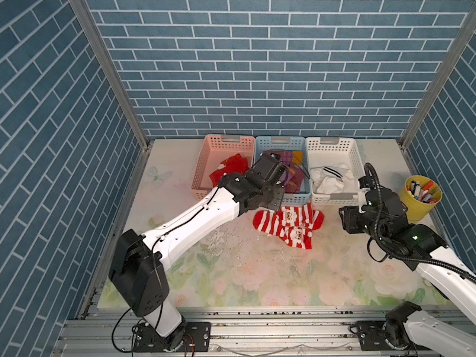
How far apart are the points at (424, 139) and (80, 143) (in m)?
1.268
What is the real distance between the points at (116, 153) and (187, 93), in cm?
35.9
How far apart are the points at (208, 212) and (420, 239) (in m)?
0.415
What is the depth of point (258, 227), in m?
0.959
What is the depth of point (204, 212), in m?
0.508
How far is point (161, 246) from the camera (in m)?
0.451
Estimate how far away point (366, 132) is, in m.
1.236
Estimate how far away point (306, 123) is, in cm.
119.0
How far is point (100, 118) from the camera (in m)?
0.950
